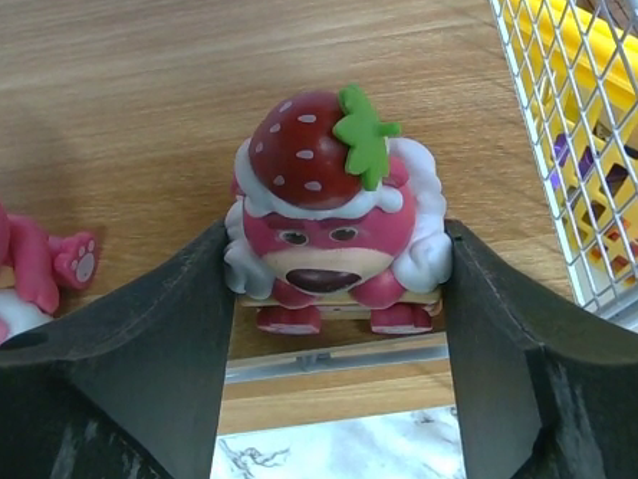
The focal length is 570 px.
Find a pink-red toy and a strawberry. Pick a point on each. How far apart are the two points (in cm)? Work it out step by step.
Pink-red toy: pixel (335, 220), depth ≈ 10.8 cm
Strawberry: pixel (319, 148), depth ≈ 10.0 cm
Gap in the image plane ≈ 1.4 cm
Depth gap = 10.8 - 10.0 = 0.8 cm
Distance = √(gap in the image plane² + depth gap²) = √(1.4² + 0.8²) = 1.6 cm
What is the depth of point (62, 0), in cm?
20.8
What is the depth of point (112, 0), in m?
0.206
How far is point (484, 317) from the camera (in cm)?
10.0
